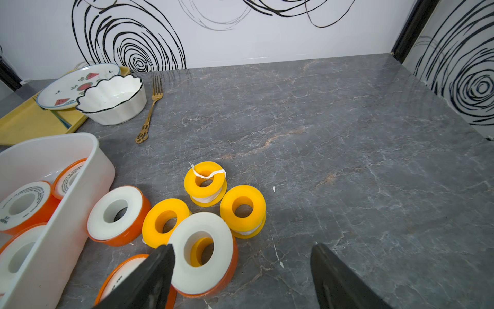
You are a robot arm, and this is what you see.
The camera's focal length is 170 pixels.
The golden fork at (157, 97) lies to the gripper's left.
The distance separating the yellow spool at (246, 228) from the fingertips is 10.8 centimeters.
The depth of the golden fork at (157, 97) is 43.0 centimeters.
